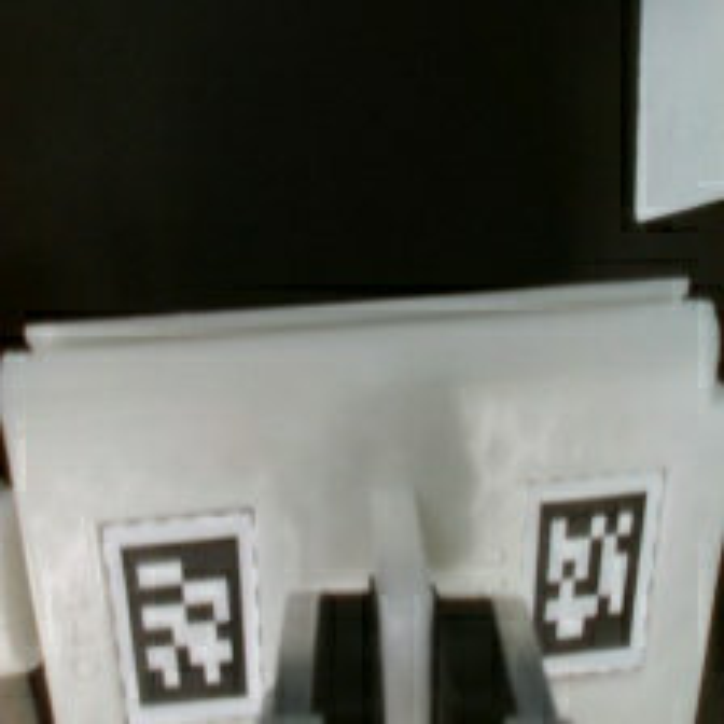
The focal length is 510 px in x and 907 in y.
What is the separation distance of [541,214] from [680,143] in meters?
0.037

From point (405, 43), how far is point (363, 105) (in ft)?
0.040

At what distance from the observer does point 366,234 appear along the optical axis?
125 mm

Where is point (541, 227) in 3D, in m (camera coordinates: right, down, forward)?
(0.044, -0.018, 0.130)

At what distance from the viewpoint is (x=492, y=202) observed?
0.127 meters

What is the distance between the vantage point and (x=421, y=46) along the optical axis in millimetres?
118

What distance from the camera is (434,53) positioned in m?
0.118

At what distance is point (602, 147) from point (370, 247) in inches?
2.35

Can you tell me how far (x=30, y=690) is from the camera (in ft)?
0.453

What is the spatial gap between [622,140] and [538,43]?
1.05 inches

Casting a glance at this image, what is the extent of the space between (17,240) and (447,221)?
100 millimetres

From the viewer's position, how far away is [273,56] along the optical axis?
0.377 ft

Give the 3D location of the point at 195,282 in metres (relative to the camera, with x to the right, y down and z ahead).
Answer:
(-0.041, -0.010, 0.123)

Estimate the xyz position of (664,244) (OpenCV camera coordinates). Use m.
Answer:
(0.078, -0.017, 0.135)

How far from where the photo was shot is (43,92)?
11.2 cm

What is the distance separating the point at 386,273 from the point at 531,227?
1.48 inches

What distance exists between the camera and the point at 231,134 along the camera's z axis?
0.385ft

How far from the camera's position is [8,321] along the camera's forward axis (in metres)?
0.120
